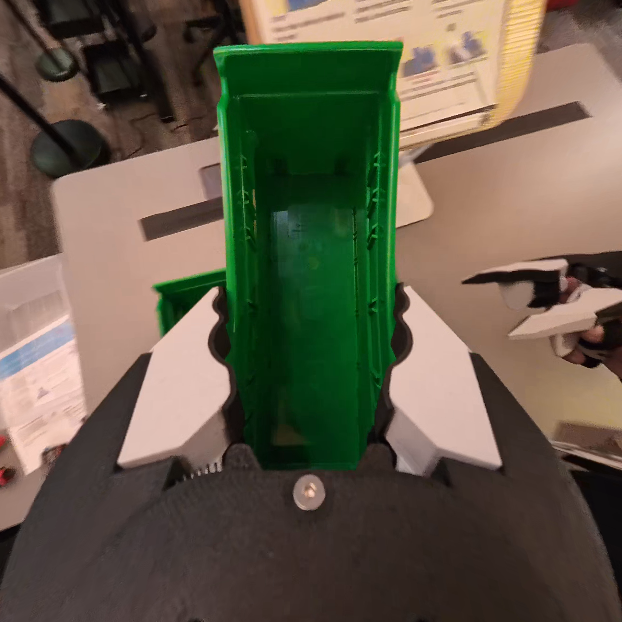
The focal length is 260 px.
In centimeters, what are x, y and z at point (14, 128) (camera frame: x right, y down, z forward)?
(-171.8, -105.7, 151.3)

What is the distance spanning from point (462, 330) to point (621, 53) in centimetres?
292.9

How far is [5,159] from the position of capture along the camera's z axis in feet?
4.800

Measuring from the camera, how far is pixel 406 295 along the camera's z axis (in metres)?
0.117

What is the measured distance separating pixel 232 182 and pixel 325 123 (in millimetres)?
90

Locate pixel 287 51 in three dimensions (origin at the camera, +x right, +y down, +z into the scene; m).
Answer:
(-0.013, -0.141, 0.142)

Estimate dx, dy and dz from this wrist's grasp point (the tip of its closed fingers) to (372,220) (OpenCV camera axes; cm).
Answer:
(4.0, -4.4, 1.8)

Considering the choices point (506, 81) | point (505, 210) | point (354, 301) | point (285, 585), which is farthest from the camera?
point (505, 210)

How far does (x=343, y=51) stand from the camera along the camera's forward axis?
0.144 m

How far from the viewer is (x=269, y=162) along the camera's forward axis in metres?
0.216

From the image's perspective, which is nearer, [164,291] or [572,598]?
[572,598]

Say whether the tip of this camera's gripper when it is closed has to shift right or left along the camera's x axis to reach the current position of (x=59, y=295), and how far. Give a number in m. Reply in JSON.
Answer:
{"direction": "left", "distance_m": 0.619}

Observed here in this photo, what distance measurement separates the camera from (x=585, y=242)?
496mm

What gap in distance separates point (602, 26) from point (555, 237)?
2.809 m

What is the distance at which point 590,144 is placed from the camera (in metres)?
0.548

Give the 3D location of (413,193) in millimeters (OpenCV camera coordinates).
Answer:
(199, -228, 507)

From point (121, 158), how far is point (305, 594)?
79.16 inches

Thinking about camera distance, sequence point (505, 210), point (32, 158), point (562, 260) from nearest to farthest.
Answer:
point (562, 260), point (505, 210), point (32, 158)

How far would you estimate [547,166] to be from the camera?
0.533m

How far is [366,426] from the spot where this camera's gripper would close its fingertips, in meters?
0.110

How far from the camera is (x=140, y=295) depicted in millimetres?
453

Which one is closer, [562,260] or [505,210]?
[562,260]

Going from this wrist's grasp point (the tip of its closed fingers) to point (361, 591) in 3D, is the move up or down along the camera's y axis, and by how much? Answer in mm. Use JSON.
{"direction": "down", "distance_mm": 57}

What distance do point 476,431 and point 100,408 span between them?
9.6 centimetres

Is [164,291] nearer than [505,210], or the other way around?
[164,291]

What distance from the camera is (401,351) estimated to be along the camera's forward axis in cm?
9.9
